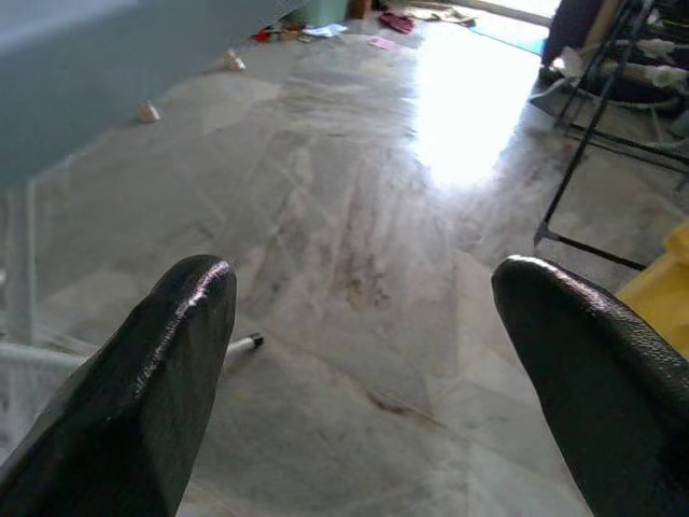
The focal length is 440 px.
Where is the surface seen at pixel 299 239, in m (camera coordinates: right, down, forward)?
(-0.115, -0.046, 1.075)

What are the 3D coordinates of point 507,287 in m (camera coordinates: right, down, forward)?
(0.036, 0.006, 0.099)

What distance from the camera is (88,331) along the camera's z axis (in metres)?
0.836

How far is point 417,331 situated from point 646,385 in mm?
892

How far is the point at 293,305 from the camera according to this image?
3.083 ft

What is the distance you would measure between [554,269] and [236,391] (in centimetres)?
80.1

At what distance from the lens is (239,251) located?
1.023 metres

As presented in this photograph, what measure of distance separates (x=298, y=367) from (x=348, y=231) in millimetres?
402

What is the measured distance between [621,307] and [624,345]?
0.011 meters

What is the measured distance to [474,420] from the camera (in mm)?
821

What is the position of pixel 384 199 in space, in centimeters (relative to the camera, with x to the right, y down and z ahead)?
(10.7, -16.4, 122.9)

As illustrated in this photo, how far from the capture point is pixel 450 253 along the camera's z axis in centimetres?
111.1

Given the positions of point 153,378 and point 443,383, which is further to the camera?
point 443,383

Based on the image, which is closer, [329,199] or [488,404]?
[488,404]

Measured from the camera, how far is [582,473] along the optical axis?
0.074 m

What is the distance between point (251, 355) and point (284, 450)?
0.191 meters

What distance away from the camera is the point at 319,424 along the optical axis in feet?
2.581

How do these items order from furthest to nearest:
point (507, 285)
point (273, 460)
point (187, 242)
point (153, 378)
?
point (187, 242) → point (273, 460) → point (507, 285) → point (153, 378)

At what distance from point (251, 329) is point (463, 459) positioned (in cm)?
46.8

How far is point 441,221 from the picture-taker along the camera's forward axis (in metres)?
1.197

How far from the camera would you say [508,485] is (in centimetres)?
75.0

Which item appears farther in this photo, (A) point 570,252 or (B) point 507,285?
(A) point 570,252

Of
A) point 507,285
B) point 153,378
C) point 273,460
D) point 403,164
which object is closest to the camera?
point 153,378
